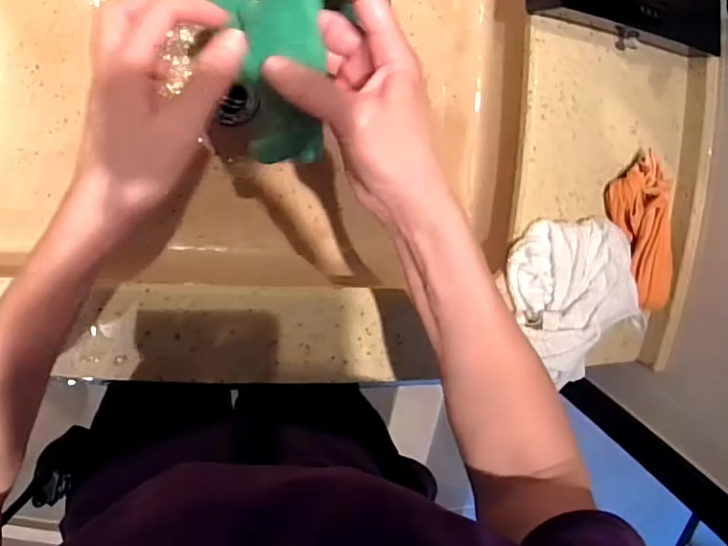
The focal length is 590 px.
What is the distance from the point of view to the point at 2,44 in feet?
1.605

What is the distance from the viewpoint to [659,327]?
2.216ft

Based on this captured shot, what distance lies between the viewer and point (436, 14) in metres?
0.623

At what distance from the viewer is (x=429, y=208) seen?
348mm

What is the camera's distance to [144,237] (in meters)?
0.583

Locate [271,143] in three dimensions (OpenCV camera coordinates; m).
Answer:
(-0.068, -0.097, 0.430)

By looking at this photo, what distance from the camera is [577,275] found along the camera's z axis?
0.594 metres

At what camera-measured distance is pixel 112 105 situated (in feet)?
0.907

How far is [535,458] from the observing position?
1.258ft

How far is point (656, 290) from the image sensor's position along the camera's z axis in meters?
0.632
